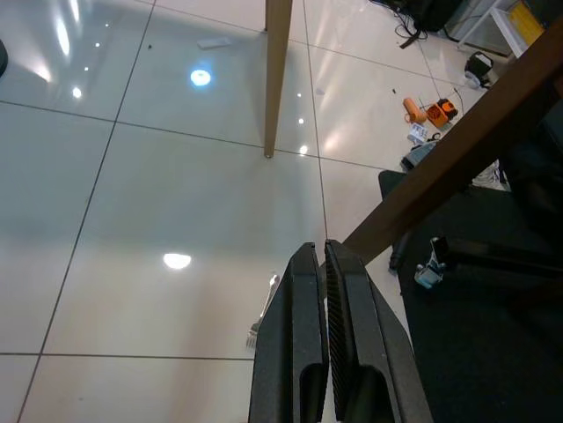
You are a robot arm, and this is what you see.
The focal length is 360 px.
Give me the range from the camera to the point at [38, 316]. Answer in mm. about 633 mm
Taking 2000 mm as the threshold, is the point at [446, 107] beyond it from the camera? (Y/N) N
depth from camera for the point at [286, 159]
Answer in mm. about 985 mm
